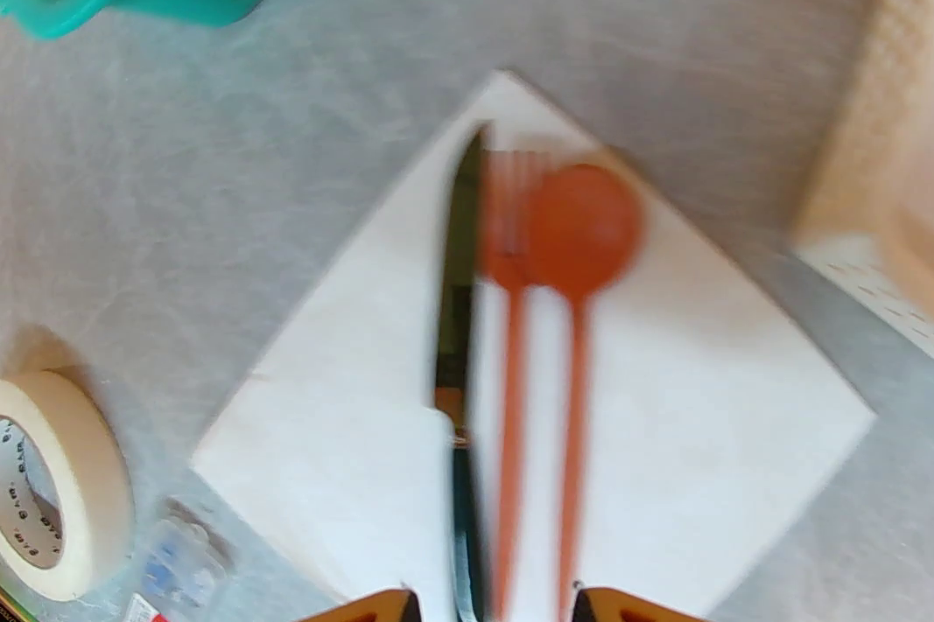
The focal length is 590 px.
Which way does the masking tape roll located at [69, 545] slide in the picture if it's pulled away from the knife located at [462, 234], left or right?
left

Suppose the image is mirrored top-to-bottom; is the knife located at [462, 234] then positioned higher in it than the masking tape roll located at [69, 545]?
no

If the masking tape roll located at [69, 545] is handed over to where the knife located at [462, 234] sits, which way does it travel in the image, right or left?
right

